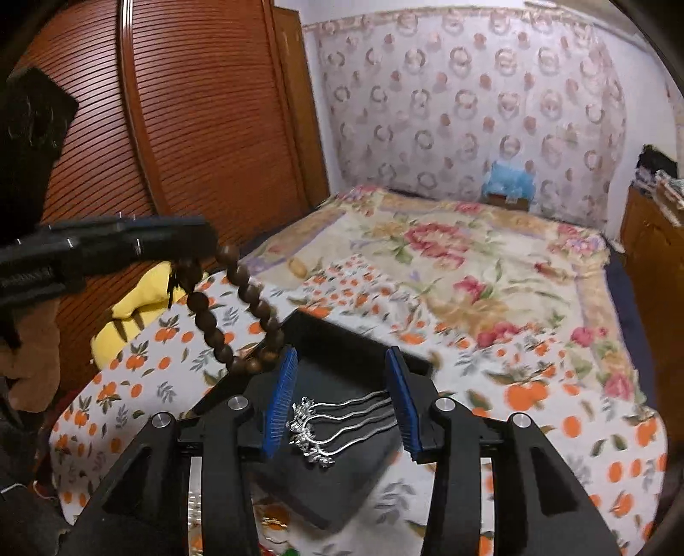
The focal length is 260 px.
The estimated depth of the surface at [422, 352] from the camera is 0.230 meters.
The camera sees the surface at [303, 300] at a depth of 0.319 meters.
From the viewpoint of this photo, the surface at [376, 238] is 1.011 meters away.
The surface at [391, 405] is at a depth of 0.196 meters.
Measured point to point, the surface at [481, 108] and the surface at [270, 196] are 1.484 meters apart.
